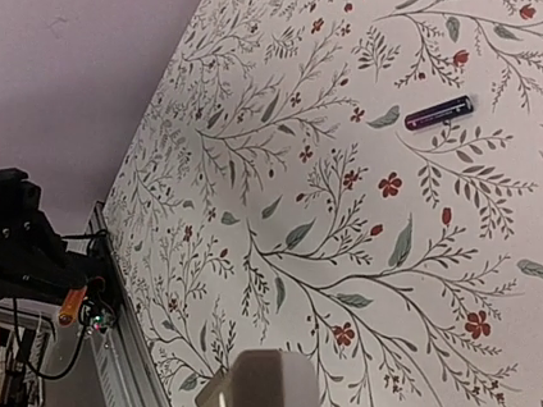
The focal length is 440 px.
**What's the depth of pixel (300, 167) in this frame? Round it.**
34 centimeters

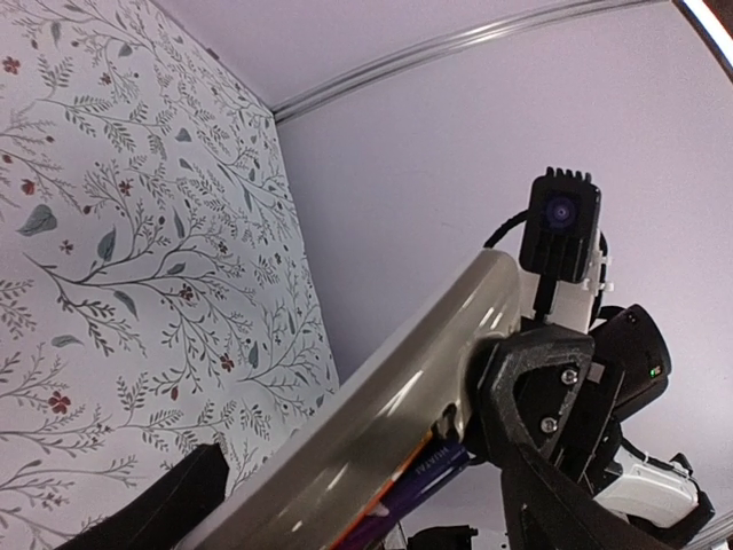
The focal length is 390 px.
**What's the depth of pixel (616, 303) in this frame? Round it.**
55 centimeters

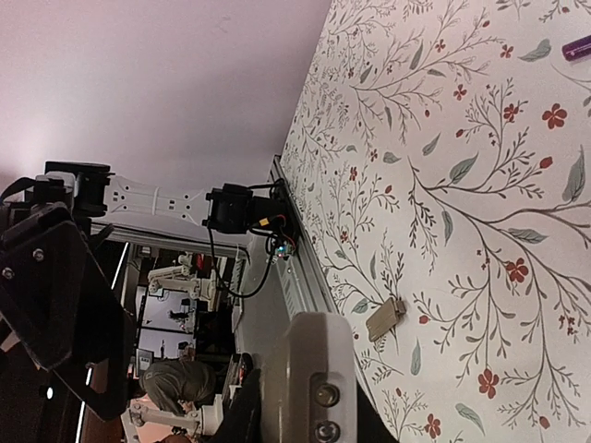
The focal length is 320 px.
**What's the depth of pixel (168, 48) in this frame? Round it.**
58 centimeters

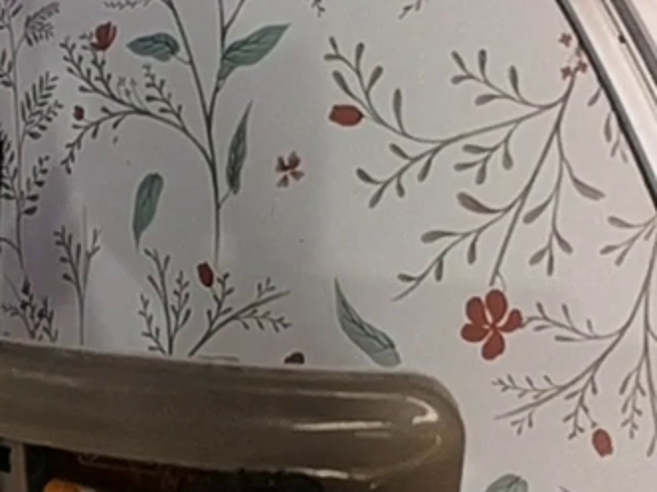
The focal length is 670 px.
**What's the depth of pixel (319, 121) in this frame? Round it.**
22 centimeters

